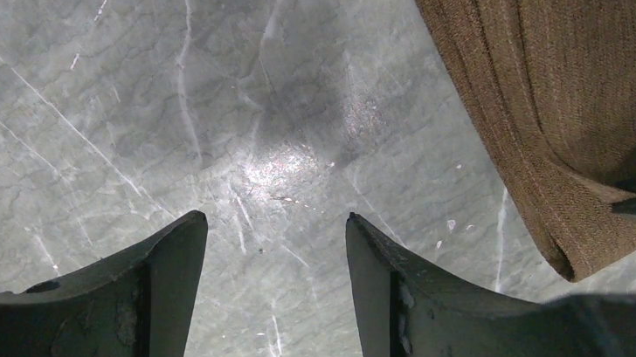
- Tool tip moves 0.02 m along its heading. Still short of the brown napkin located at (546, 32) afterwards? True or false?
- true
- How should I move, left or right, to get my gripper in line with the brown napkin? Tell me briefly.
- Hmm, right.
